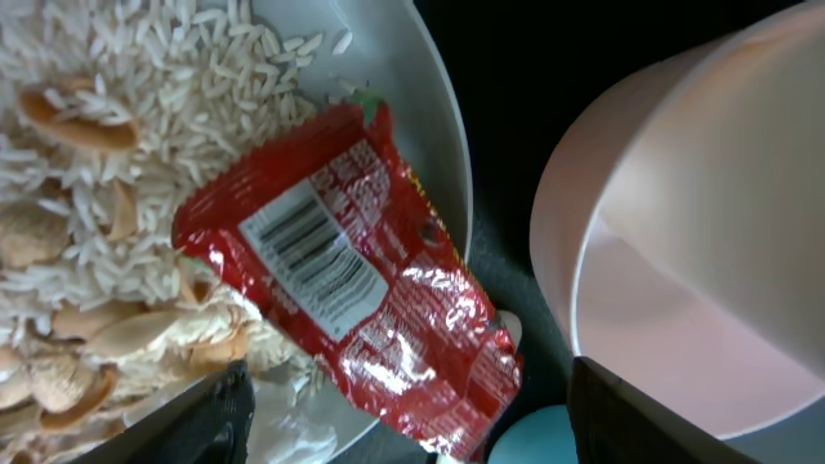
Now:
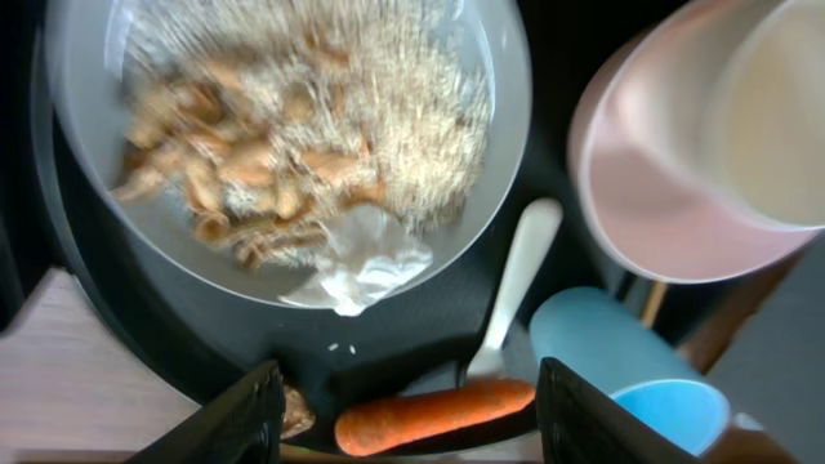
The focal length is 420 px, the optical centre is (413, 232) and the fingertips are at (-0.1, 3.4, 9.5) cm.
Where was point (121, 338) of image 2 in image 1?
out of view
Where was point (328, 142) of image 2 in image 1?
[106, 291]
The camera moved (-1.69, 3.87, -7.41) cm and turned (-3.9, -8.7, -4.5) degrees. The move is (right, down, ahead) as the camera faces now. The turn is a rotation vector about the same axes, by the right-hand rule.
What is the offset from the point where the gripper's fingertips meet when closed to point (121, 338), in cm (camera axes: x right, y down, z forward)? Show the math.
Match in image 1: out of view, so can't triangulate
Estimated depth ≈ 22.0 cm
Right of the camera ≈ -15.5 cm
Down from the camera ≈ 5.6 cm
From the fingertips = (right, down, depth) - fingertips = (-15.5, 5.6, 22.0) - (-0.1, 3.4, 9.5) = (-15.4, 2.2, 12.5) cm
Is that point where the fingertips would close? no
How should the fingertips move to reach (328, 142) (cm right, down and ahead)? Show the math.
Match in image 1: (106, 291)
Lens distortion: small
Corrected for the turn = (106, 291) rotated by (3.9, 8.7, 4.5) degrees = (194, 239)
Parallax in x = 194 - 328 = -134 px
Pixels from centre = 194 - 413 = -219 px
Depth = (focal length * move right - pixels from centre * move ahead) / parallax = (420 * (-1.69) - (-219) * (-7.41)) / (-134) = (-709.8 - 1622.79) / (-134) = -2332.59 / (-134) = 17.4 cm
Right of the camera = (x - centre x) * depth / focal length = (328 - 413) * 17.4 / 420 = -3.5 cm
Down from the camera = (y - centre y) * depth / focal length = (142 - 232) * 17.4 / 420 = -3.7 cm
From the fingertips = (right, down, depth) - fingertips = (-3.5, -3.7, 17.4) - (-0.1, 3.4, 9.5) = (-3.4, -7.1, 7.9) cm
Is that point where the fingertips would close? no
